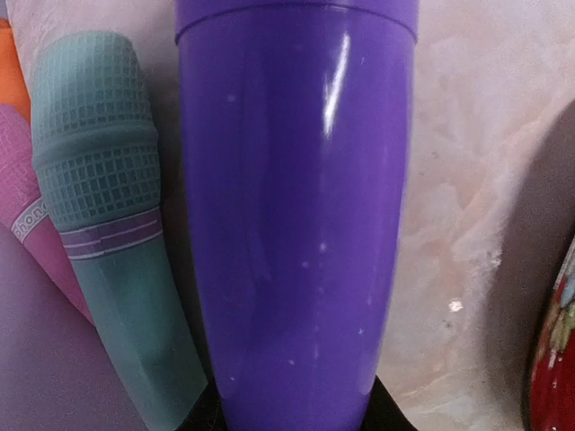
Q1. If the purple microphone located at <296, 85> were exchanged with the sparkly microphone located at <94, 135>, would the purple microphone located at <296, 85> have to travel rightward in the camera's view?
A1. No.

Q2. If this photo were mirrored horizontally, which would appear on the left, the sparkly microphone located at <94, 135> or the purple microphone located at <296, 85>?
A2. The purple microphone.

